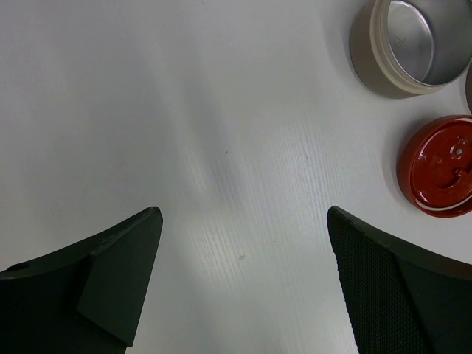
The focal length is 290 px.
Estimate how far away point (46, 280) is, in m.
0.066
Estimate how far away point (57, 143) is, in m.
0.248
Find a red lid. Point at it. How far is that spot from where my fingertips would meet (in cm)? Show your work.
Where the fingertips would meet: pixel (241, 214), depth: about 14.9 cm
Red lid: pixel (435, 162), depth: about 32.1 cm
Ahead = object depth - fingertip depth = 32.1 - 14.9 = 17.2 cm
Right of the fingertips: about 21.9 cm
Down from the fingertips: about -3.6 cm
Total distance = sqrt(ahead^2 + right^2 + down^2) = sqrt(17.2^2 + 21.9^2 + (-3.6)^2) = 28.1 cm
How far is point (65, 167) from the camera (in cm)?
25.0
